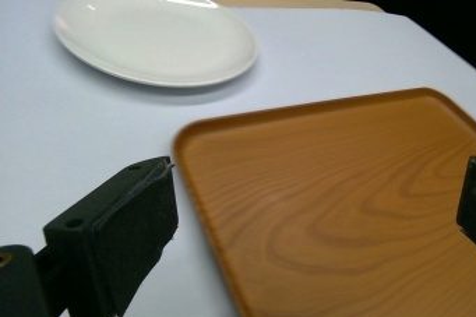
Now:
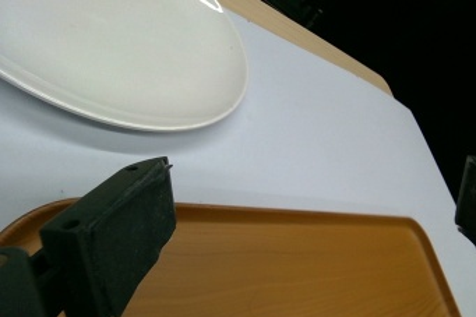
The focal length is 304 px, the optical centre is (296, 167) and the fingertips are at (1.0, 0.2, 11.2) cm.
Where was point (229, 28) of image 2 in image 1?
[229, 15]
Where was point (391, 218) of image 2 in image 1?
[406, 91]
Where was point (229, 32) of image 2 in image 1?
[230, 17]
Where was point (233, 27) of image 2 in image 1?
[231, 13]
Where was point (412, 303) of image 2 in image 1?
[446, 141]
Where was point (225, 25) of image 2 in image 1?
[225, 14]
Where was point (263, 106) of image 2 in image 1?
[275, 56]
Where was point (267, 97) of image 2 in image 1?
[275, 49]
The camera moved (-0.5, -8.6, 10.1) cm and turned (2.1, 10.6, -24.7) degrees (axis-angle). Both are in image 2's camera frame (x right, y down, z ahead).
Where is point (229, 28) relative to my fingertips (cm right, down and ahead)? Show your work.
Same point in image 1: (229, 15)
Lens distortion: small
Without the rotation = (229, 15) rotated by (-2.1, -10.6, 24.7) degrees = (241, -3)
Parallax in y = -3 - 28 = -31 px
Pixels from centre = -3 - 167 = -170 px
Depth = (focal length * move down - pixels from centre * move ahead) / parallax = (304 * (-8.6) - (-170) * 10.1) / (-31) = (-2614.4 - (-1717)) / (-31) = -897.4 / (-31) = 28.9 cm
Right of the camera = (x - centre x) * depth / focal length = (229 - 296) * 28.9 / 304 = -6.4 cm
Down from the camera = (y - centre y) * depth / focal length = (28 - 167) * 28.9 / 304 = -13.2 cm
From the fingertips = (right, down, depth) - fingertips = (-6.4, -13.2, 28.9) - (1.0, 0.2, 11.2) = (-7.4, -13.4, 17.7) cm
If I closed now, would that point be between the fingertips? no
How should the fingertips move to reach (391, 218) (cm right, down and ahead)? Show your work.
Same point in image 1: (406, 91)
Lens distortion: small
Without the rotation = (406, 91) rotated by (-2.1, -10.6, 24.7) degrees = (365, 144)
Parallax in y = 144 - 218 = -74 px
Pixels from centre = 144 - 167 = -23 px
Depth = (focal length * move down - pixels from centre * move ahead) / parallax = (304 * (-8.6) - (-23) * 10.1) / (-74) = (-2614.4 - (-232.3)) / (-74) = -2382.1 / (-74) = 32.2 cm
Right of the camera = (x - centre x) * depth / focal length = (391 - 296) * 32.2 / 304 = 10.1 cm
Down from the camera = (y - centre y) * depth / focal length = (218 - 167) * 32.2 / 304 = 5.4 cm
From the fingertips = (right, down, depth) - fingertips = (10.1, 5.4, 32.2) - (1.0, 0.2, 11.2) = (9.1, 5.2, 21.0) cm
If I closed now, would that point be between the fingertips? no
